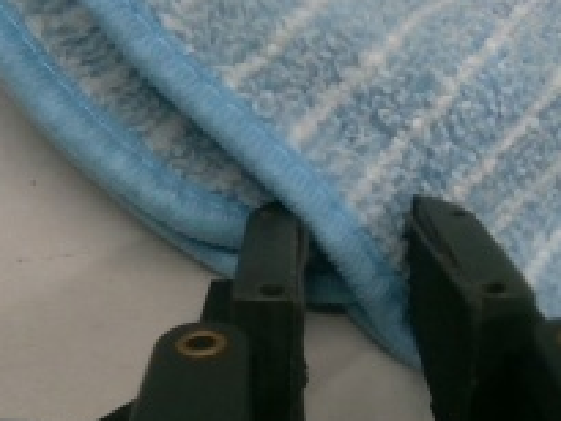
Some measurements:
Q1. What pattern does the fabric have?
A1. It has pale, whitish stripes running across a fuzzy blue surface.

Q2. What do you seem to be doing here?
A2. Gripping a folded cloth

Q3. Let me know the depth of the surface at (42, 61). Give it in centimeters. Round it. Answer in JSON.
A3. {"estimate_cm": 9}

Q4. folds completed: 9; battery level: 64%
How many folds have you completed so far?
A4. 9 folds

Q5. What is the depth separation between the surface at (532, 296) and the surface at (540, 261), the farther of the two? Give it in centimeters. Round it. Answer in JSON.
A5. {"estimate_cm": 3}

Q6. Please identify which of the cloth at (428, 64) and the surface at (417, 263) is nearest the camera. Answer in JSON.
A6. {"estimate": "surface at (417, 263)"}

Q7. Depth-wise, which is further back, the surface at (384, 12) or the surface at (381, 173)? Answer in JSON.
A7. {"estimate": "surface at (384, 12)"}

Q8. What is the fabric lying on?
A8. The fabric is lying on a pale, flat surface.

